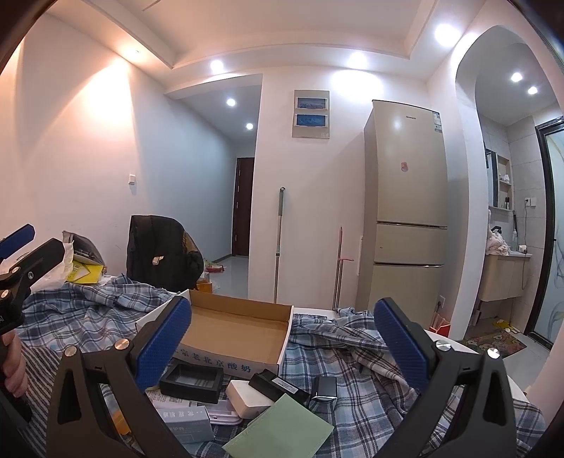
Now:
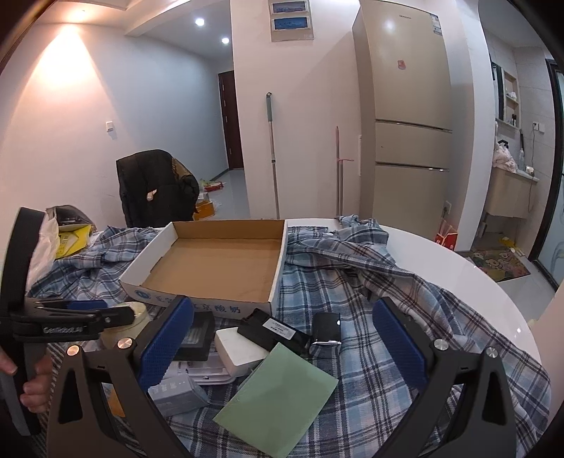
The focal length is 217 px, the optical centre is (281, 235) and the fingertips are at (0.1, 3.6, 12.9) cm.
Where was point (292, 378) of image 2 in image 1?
[295, 421]
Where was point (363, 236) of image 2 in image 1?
[358, 323]
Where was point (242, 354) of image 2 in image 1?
[252, 399]
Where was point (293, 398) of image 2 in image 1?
[295, 437]
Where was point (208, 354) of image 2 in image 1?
[218, 400]
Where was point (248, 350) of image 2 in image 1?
[257, 397]
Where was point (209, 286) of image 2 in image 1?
[219, 349]
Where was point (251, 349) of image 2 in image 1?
[260, 397]
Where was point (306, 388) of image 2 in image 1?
[307, 429]
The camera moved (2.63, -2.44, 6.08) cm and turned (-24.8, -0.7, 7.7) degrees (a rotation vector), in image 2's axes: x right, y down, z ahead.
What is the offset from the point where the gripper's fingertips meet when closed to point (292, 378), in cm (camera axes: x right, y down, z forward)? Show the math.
In image 1: (295, 421)
Lens distortion: too large to triangulate
Depth by eye: about 15.9 cm
Right of the camera: about 1.0 cm
Down from the camera: about 12.5 cm
From the fingertips = (right, down, depth) - fingertips = (1.0, 12.5, 15.9) - (0.1, 3.6, 12.9) = (0.9, 8.9, 3.0) cm
Between the fingers? no
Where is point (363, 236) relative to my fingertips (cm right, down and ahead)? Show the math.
In image 1: (358, 323)
Lens distortion: too large to triangulate
Depth by eye: about 34.2 cm
Right of the camera: about 13.8 cm
Down from the camera: about 0.2 cm
From the fingertips = (right, down, depth) - fingertips = (13.8, 0.2, 34.2) - (0.1, 3.6, 12.9) = (13.7, -3.4, 21.3) cm
Between the fingers? no
